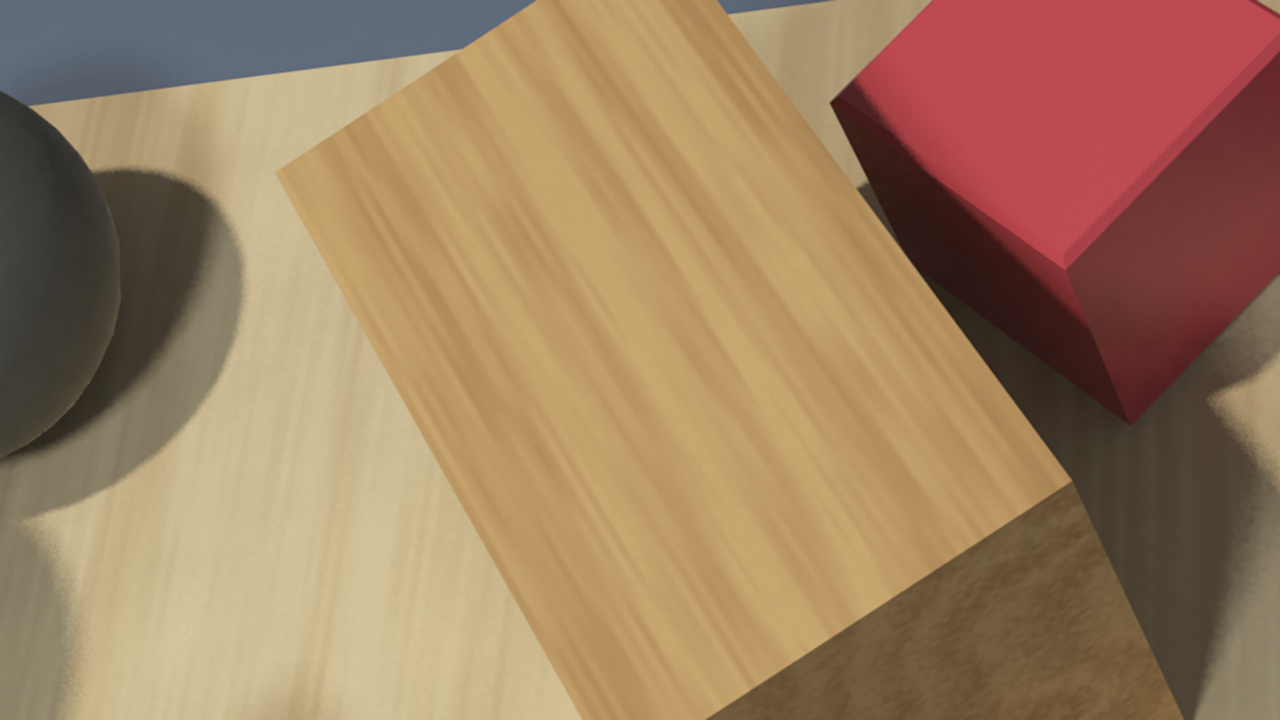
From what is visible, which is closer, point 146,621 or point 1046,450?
point 1046,450

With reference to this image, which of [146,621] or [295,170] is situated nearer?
[295,170]

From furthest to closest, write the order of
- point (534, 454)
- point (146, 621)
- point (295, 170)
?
point (146, 621) → point (295, 170) → point (534, 454)

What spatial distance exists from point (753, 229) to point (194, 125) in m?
0.167

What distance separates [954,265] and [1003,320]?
0.42 inches

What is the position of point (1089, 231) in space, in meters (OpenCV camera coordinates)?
(0.057, -0.016, 0.369)

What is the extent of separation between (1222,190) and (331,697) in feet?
0.482

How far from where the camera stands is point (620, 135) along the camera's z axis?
1.200 ft

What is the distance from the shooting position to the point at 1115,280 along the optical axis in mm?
378

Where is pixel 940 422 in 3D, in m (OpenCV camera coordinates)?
(0.034, 0.007, 0.330)

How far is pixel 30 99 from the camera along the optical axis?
50.8cm

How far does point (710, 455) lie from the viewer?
1.109ft

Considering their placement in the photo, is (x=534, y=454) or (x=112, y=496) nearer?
(x=534, y=454)

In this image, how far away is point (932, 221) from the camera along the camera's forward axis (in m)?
0.400

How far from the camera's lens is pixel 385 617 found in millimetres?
430

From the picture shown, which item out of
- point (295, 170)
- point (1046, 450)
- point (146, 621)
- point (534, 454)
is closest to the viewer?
point (1046, 450)

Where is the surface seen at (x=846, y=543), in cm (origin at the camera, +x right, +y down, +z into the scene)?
(2.3, 2.0, 32.6)

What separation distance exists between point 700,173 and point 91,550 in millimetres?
143

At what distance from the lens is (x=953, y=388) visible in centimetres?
33.2

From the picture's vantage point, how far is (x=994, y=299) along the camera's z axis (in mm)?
406

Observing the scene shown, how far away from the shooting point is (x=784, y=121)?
35.8cm

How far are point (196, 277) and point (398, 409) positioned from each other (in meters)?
0.049
